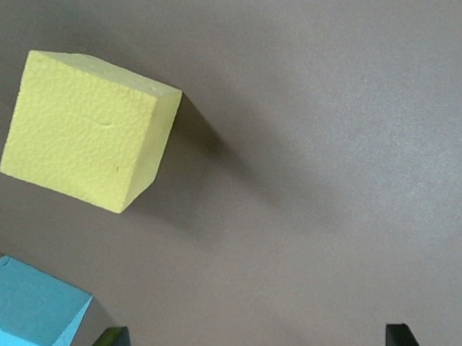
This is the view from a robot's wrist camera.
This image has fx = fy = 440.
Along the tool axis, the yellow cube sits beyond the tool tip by 4.7 centimetres.
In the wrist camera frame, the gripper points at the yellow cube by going up.
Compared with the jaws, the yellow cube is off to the left.
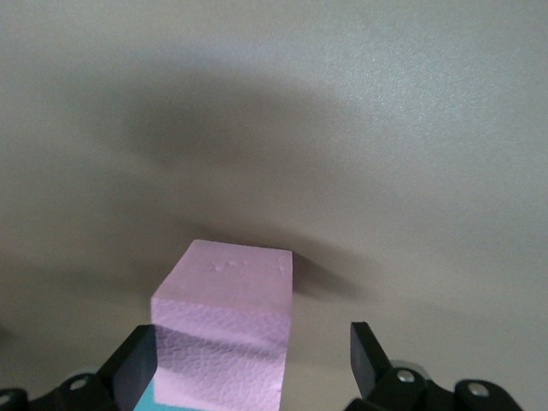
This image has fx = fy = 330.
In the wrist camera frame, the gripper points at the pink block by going up.
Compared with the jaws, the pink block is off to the left.
